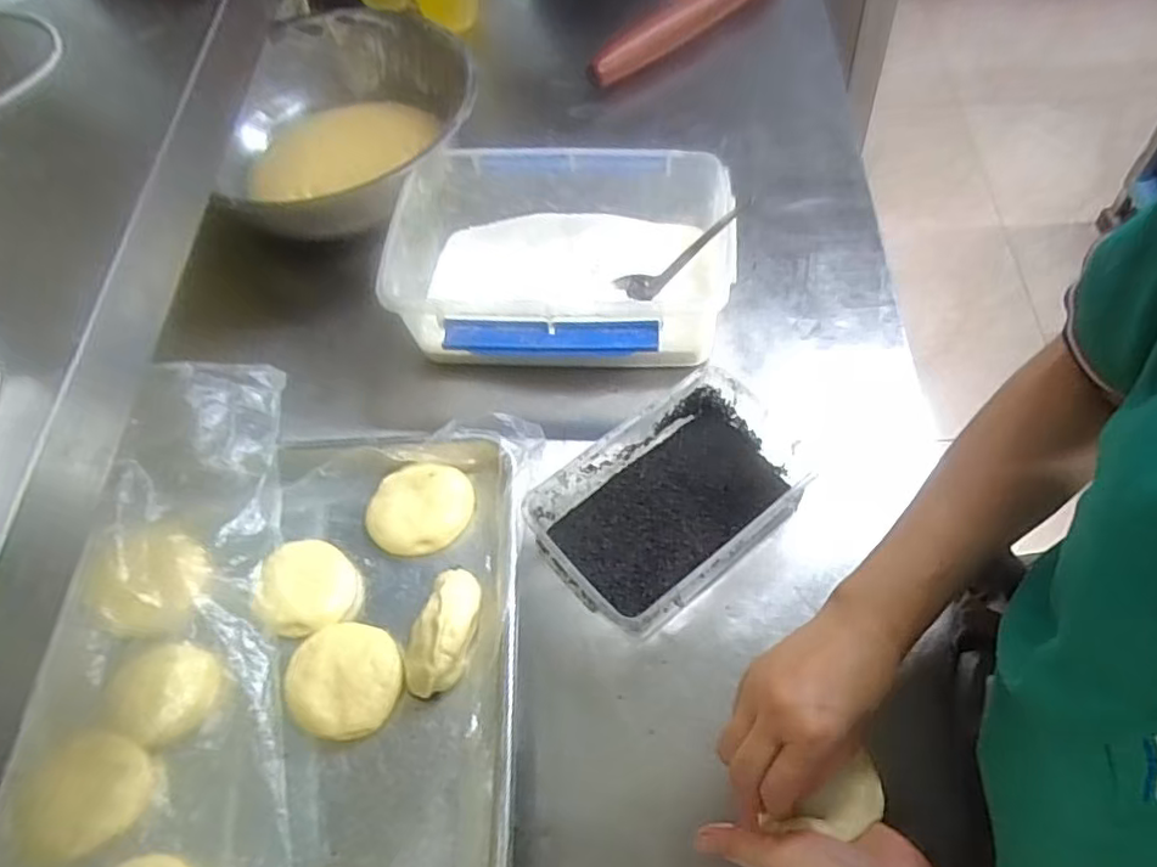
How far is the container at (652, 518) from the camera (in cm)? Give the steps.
Endpoints: (563, 584), (767, 407)
Actual size ≈ 21.6 cm
Apparent size = √((767 - 563)² + (584 - 407)²) = 270 px
Focal length ≈ 720 px
Distance from the camera = focal length × actual size / apparent size = 720 × 21.6 / 270 = 57.6 cm
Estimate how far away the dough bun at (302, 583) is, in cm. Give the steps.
Endpoints: (253, 590), (365, 590)
Actual size ≈ 8.9 cm
Apparent size = 365 - 253 = 112 px
Distance from the camera = focal length × actual size / apparent size = 720 × 8.9 / 112 = 57.2 cm
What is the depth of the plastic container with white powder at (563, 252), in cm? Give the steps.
Endpoints: (378, 261), (737, 261)
Actual size ≈ 33.7 cm
Apparent size = 737 - 378 = 359 px
Distance from the camera = focal length × actual size / apparent size = 720 × 33.7 / 359 = 67.6 cm
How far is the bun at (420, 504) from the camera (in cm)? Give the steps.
Endpoints: (366, 510), (475, 510)
Actual size ≈ 9.2 cm
Apparent size = 475 - 366 = 109 px
Distance from the camera = focal length × actual size / apparent size = 720 × 9.2 / 109 = 60.8 cm
